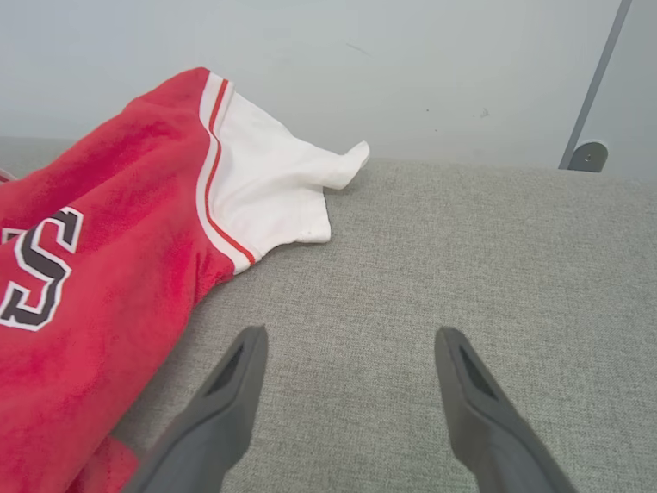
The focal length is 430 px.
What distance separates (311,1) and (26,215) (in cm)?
34.8

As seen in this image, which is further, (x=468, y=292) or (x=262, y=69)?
(x=262, y=69)

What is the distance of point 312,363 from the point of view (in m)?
0.207

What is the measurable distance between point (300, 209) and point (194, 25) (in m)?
0.320

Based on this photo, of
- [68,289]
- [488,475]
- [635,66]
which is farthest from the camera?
[635,66]

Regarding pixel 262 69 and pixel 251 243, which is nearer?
pixel 251 243

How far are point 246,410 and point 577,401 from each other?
6.65 inches

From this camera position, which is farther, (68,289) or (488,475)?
(68,289)

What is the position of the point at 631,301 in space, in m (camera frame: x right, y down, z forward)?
(0.168, 0.030, 0.228)

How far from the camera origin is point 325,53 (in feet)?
1.549

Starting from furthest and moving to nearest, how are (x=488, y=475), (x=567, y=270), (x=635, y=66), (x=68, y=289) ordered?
(x=635, y=66)
(x=567, y=270)
(x=68, y=289)
(x=488, y=475)

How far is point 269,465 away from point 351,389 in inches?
1.90

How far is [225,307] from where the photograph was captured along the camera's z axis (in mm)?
232

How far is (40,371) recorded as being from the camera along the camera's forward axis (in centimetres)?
16.1

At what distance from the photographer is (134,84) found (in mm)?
541

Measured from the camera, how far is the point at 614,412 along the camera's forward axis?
183mm

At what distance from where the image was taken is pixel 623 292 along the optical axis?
232 millimetres

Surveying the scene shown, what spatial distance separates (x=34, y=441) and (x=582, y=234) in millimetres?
300

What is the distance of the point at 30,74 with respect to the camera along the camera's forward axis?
559mm

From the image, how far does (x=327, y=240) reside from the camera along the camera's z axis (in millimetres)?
261

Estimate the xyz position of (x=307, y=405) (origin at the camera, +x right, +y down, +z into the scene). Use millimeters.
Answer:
(-9, 72, 192)

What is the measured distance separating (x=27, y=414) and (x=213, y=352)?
82 mm

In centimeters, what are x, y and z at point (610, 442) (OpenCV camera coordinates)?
(12.1, 8.4, 17.4)
